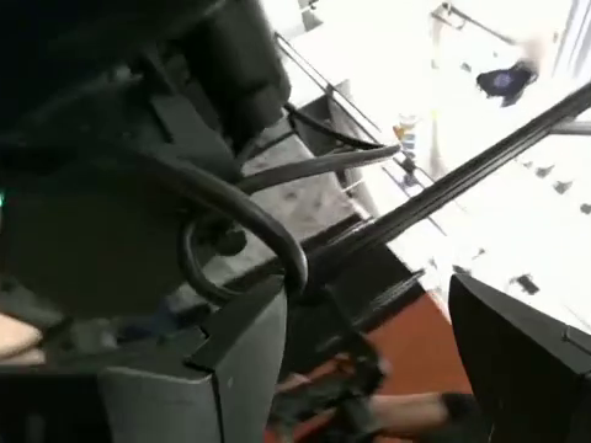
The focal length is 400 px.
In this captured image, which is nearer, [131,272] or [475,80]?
[131,272]

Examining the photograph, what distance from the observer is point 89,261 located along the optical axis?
5.75 inches

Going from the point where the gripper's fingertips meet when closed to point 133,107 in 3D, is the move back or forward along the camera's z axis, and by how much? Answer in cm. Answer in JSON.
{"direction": "forward", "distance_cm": 2.3}

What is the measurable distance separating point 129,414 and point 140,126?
4.34 inches

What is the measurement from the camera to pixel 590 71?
6.793 feet

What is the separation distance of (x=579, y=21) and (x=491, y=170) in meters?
2.211

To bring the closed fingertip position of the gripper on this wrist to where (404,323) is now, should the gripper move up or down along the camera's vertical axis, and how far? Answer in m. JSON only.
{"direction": "down", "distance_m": 0.422}

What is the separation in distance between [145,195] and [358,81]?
12.511ft

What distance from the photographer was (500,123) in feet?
8.814

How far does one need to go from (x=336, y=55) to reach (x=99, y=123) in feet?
12.557

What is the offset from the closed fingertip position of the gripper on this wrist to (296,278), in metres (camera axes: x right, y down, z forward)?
(-0.021, -0.002, 0.016)

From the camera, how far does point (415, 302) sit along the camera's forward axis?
1731 millimetres

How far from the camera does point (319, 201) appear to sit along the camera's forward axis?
2458 mm

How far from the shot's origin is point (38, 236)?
13.5cm

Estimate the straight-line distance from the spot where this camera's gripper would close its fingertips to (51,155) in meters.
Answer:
0.100

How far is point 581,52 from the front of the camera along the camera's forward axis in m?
2.066

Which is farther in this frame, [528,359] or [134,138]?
[134,138]

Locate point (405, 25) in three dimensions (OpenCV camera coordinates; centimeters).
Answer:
(86.5, -154.2, 306.0)

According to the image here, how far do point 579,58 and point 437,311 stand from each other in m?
1.692

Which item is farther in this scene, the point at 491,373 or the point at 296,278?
the point at 296,278

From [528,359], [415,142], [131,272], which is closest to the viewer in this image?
[528,359]

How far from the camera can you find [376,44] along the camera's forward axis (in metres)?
3.369

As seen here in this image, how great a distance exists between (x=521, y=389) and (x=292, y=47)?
154.54 inches

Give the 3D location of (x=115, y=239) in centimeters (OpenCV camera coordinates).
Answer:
(-6.2, 0.6, 14.4)

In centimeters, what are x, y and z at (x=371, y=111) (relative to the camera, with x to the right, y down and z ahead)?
(71.5, -103.7, 371.4)

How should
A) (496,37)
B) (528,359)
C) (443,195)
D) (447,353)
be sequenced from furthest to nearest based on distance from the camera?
(496,37) → (447,353) → (443,195) → (528,359)

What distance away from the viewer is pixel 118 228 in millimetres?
142
